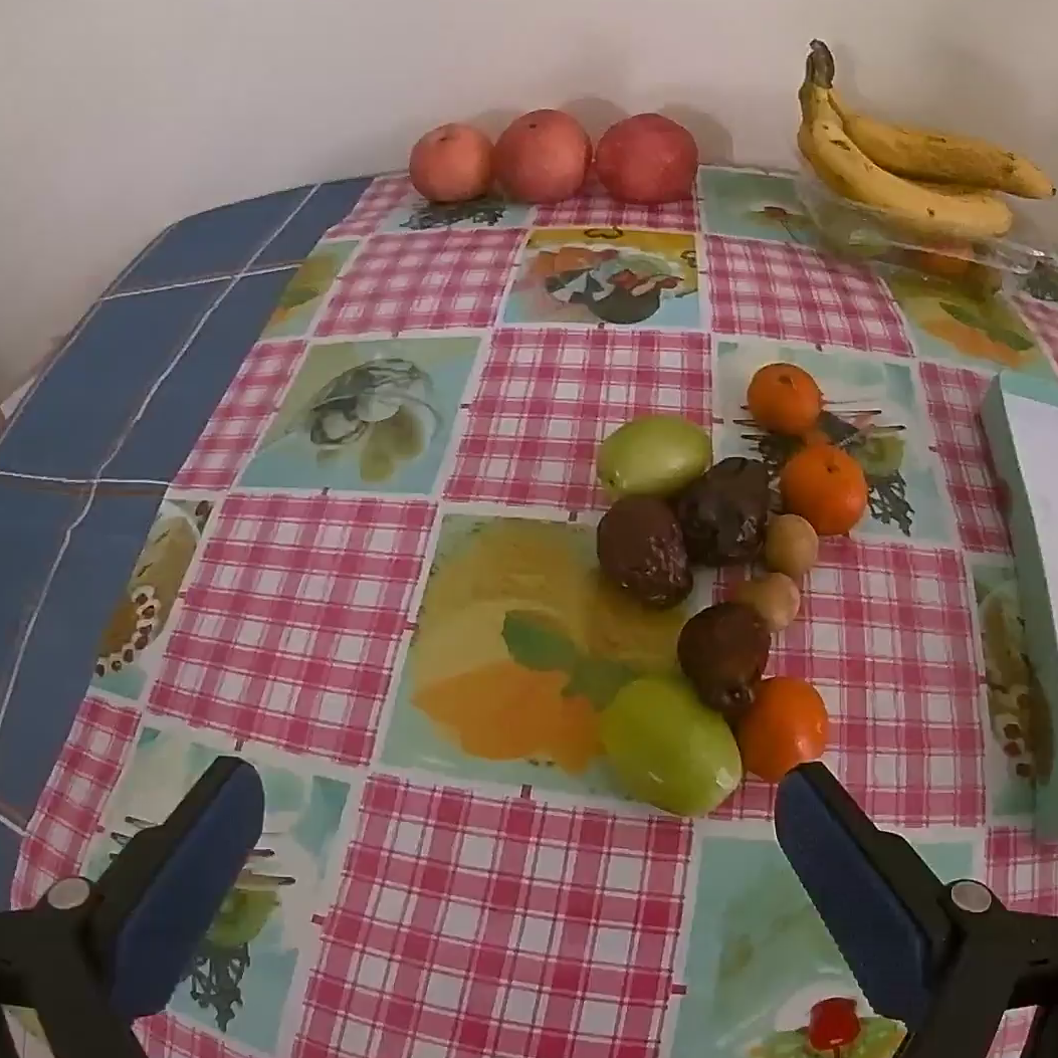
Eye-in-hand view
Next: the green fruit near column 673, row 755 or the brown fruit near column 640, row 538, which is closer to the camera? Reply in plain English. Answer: That would be the green fruit.
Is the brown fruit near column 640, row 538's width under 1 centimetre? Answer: no
